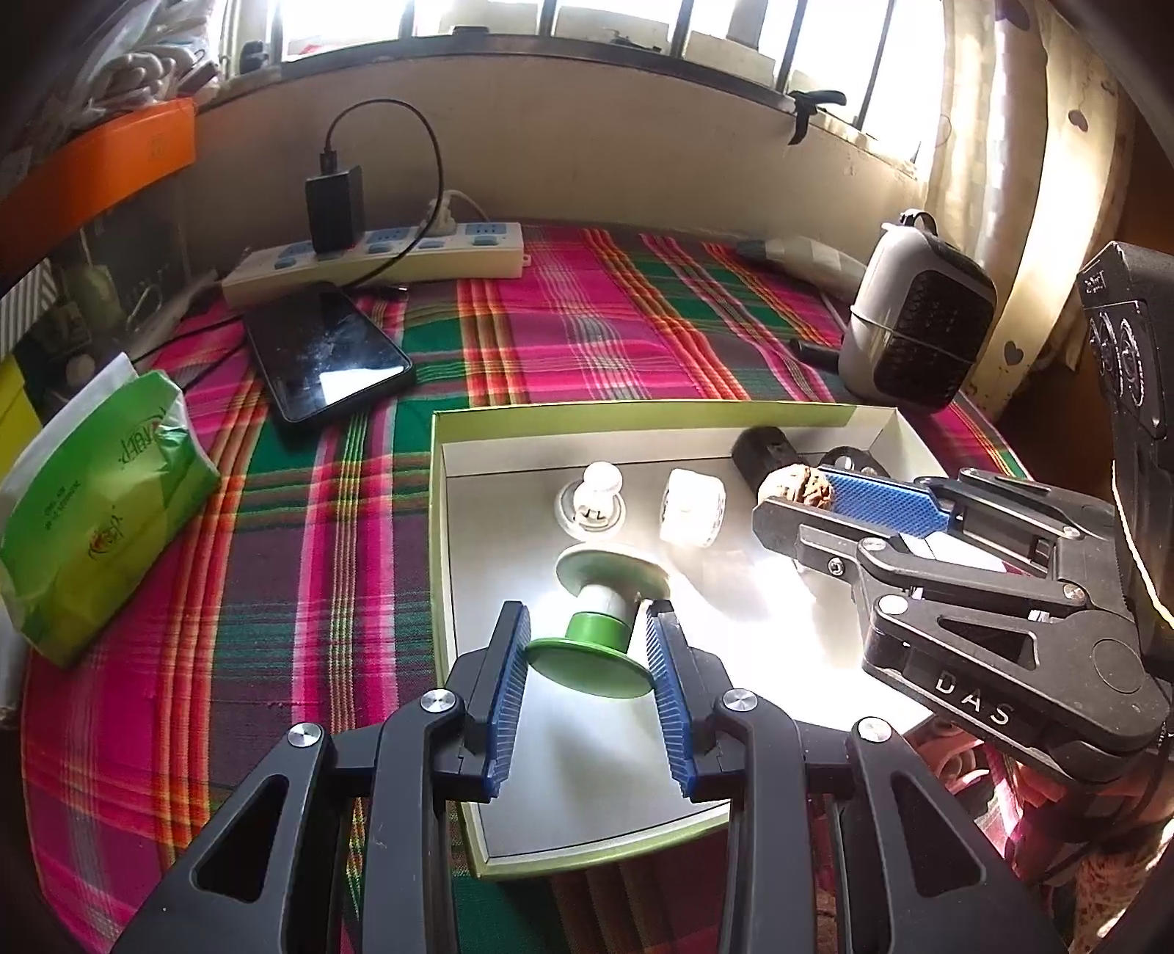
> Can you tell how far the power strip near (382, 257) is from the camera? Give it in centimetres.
27.6 centimetres
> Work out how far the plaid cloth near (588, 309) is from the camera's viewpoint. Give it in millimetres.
294 millimetres
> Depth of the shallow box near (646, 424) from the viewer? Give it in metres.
0.181 metres
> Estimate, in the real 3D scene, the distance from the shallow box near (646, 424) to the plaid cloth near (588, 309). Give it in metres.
0.154 metres
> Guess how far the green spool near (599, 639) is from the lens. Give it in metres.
0.104 metres
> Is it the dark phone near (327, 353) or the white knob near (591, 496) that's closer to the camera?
The white knob
